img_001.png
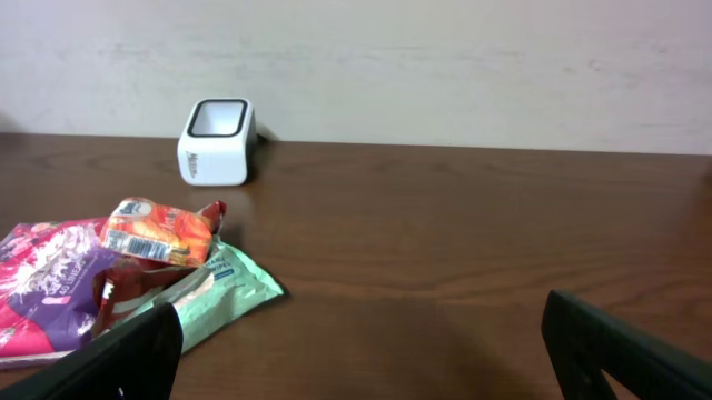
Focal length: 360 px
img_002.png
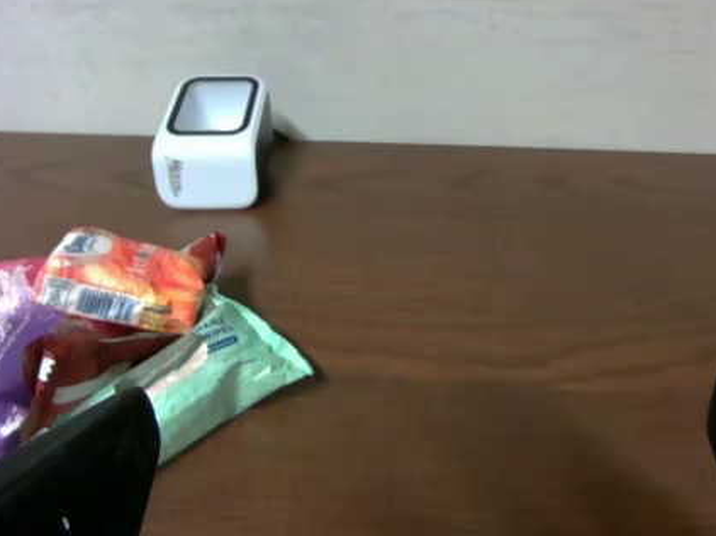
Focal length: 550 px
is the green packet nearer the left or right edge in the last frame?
left

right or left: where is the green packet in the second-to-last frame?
left

